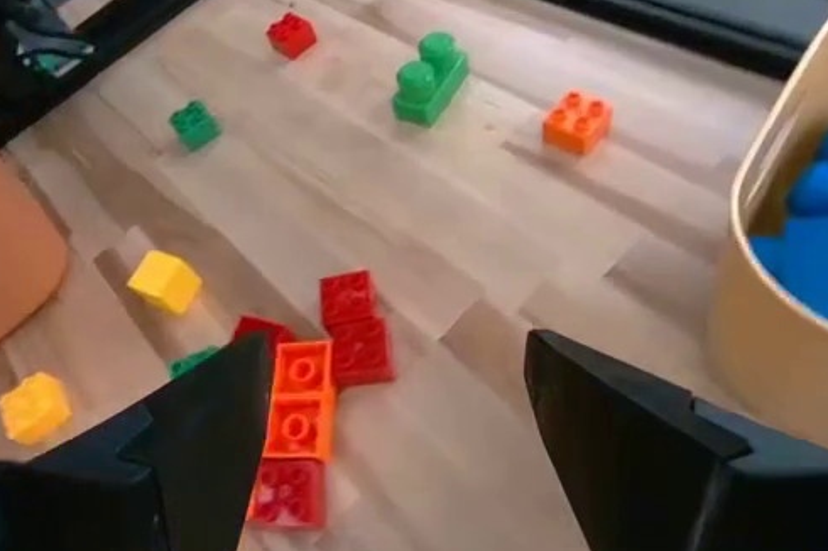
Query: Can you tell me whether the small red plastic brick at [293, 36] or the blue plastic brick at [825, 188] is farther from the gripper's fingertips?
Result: the small red plastic brick
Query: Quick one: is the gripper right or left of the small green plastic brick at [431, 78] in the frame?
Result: left
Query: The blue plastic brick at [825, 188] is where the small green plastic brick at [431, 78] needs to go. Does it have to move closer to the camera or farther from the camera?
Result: closer
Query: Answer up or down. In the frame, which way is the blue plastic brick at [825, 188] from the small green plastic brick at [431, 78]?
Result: down
